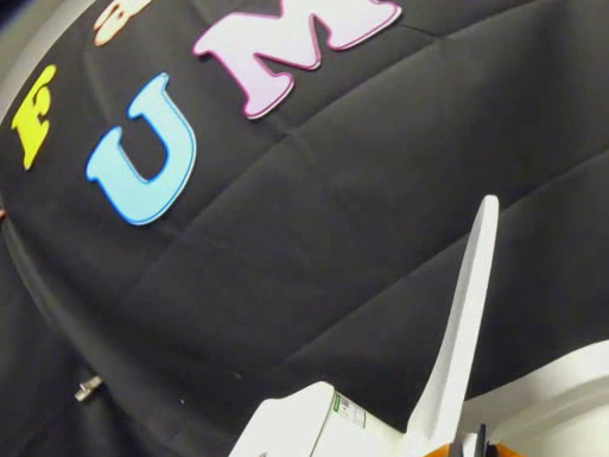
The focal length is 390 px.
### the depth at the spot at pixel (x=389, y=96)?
about 675 mm

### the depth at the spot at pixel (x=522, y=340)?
about 667 mm

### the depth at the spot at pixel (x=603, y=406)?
about 352 mm

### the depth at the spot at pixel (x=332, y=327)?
about 792 mm

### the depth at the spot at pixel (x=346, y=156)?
about 723 mm

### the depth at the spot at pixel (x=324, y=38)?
about 693 mm

